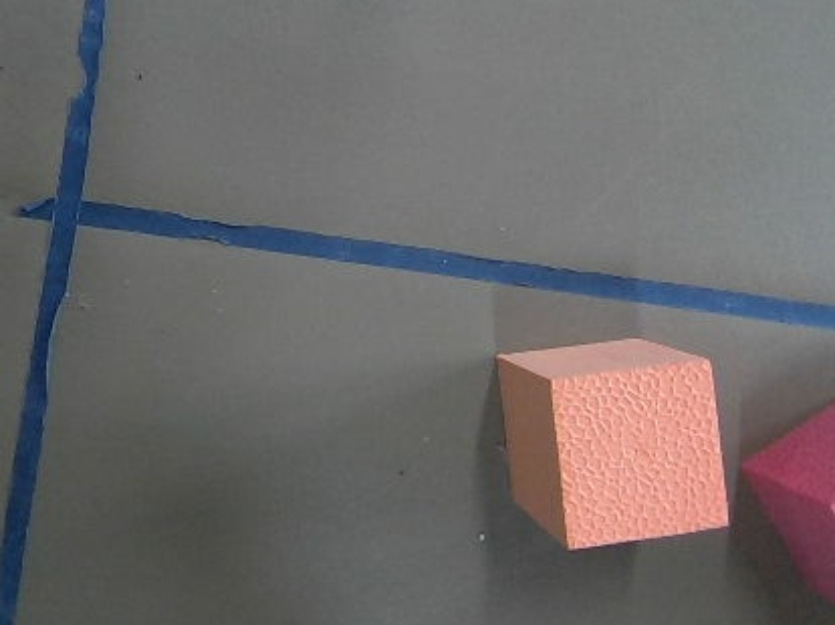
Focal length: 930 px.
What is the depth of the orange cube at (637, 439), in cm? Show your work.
Physical size ≈ 7.8 cm
Endpoints: (509, 454), (717, 430)
Apparent size = sqrt((717 - 509)^2 + (454 - 430)^2) = 209 px
Depth = focal length * physical size / apparent size = 930 * 7.8 / 209 = 34.7 cm
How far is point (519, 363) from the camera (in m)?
0.360
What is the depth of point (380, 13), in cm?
38.2
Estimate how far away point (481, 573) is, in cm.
38.3
